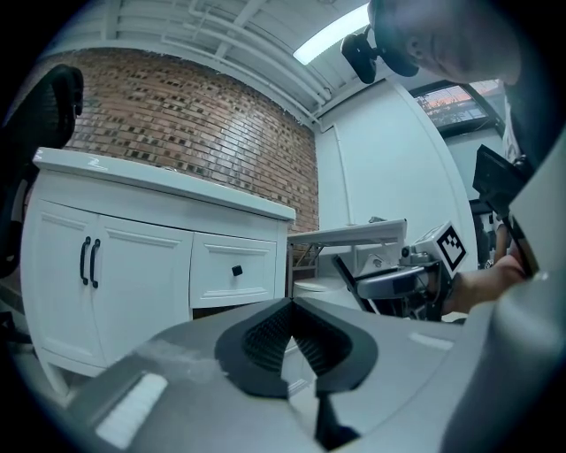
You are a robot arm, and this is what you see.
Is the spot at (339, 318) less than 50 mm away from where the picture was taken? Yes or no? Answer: no
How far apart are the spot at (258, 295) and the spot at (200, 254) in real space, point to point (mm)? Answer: 243
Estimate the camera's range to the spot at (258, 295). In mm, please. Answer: 439
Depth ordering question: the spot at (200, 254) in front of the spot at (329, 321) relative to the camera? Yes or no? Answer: no
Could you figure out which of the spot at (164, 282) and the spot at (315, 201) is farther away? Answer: spot at (315, 201)
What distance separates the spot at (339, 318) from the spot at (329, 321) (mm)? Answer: 8
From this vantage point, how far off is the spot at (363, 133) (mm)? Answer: 1175
